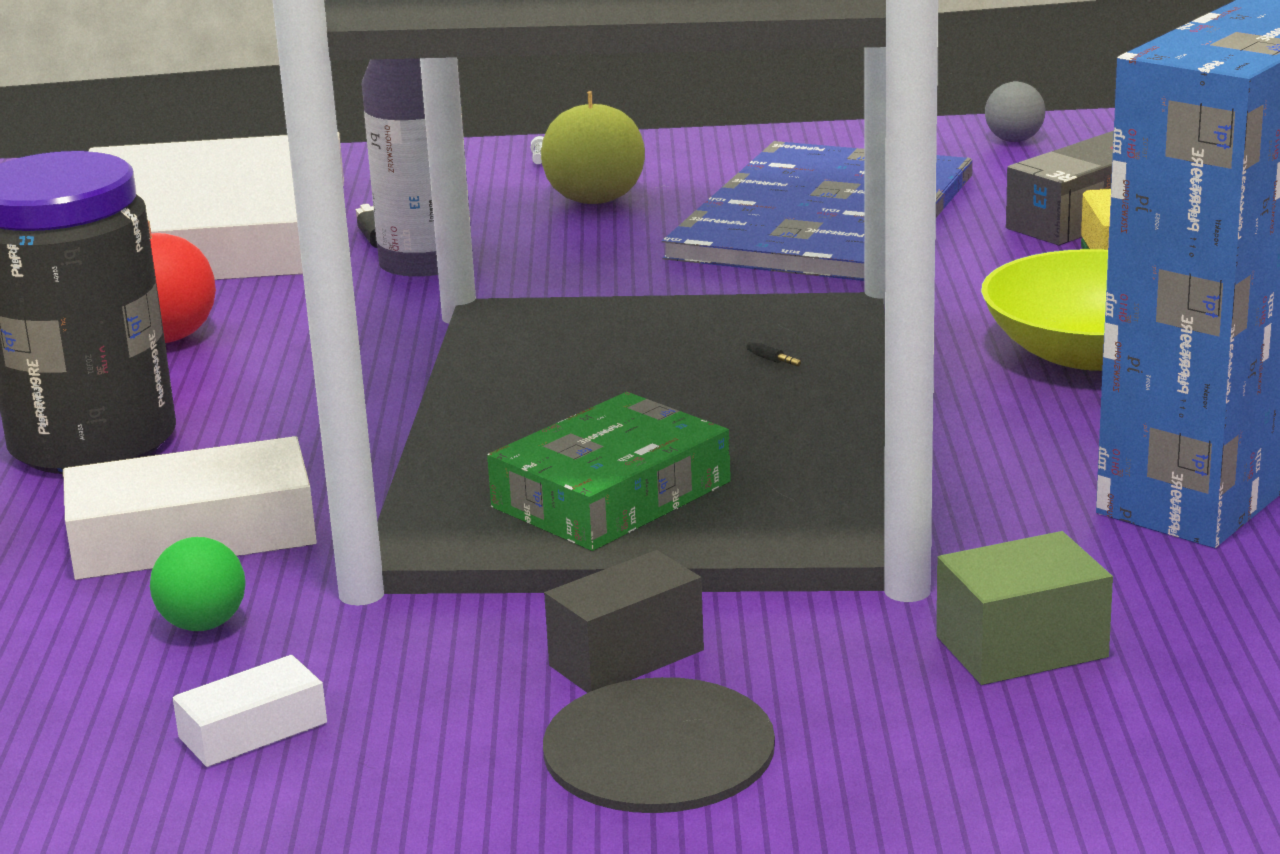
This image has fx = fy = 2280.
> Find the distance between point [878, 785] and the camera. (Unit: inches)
~33.2 inches
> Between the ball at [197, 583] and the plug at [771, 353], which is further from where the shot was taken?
the plug
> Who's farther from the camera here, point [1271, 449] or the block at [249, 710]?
point [1271, 449]
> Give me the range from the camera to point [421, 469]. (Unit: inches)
~42.4 inches
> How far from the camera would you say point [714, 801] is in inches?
~32.9 inches
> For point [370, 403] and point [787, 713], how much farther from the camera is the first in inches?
~11.3 inches
